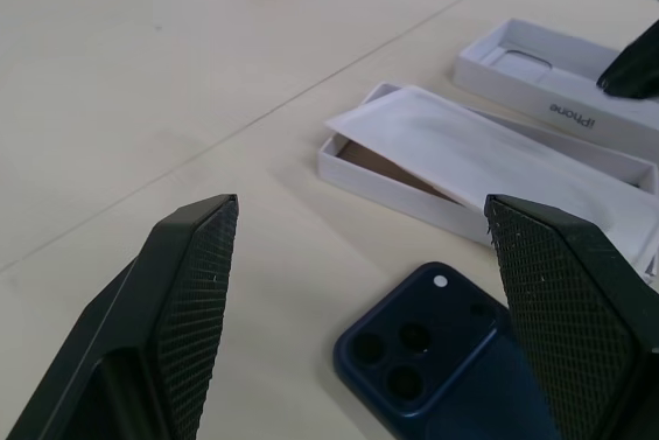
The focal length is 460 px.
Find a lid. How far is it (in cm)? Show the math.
Pixel: (472, 158)
Edge pixels: (358, 107), (658, 247)
Span in the image = sqrt((658 - 358)**2 + (247 - 107)**2) = 331 px
True span ~ 16.9 cm
Depth = focal length * true span / span in the image = 460 * 16.9 / 331 = 23.5 cm
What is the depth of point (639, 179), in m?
0.268
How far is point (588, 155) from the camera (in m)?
0.279
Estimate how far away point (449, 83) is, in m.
0.353
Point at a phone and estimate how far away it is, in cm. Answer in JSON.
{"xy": [433, 360], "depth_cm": 18.2}
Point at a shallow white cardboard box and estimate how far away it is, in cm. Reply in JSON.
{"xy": [415, 202], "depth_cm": 24.7}
